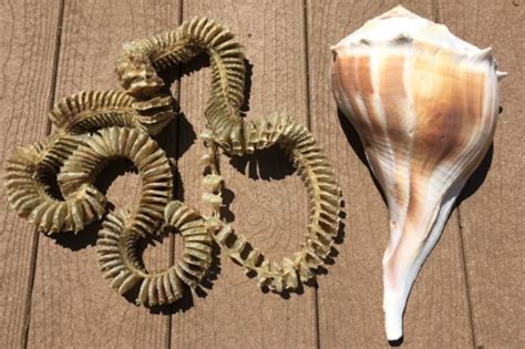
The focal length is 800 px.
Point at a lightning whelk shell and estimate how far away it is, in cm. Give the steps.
Position in the image: (415, 130)
Edge pixels: (399, 336), (412, 13)
Size in the image = sqrt((412 - 399)^2 + (336 - 13)^2) = 323 px
Physical size ≈ 30.0 cm
Depth = focal length * physical size / size in the image = 800 * 30.0 / 323 = 74.3 cm
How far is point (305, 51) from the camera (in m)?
0.835
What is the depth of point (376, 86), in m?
0.744
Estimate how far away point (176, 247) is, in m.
0.779
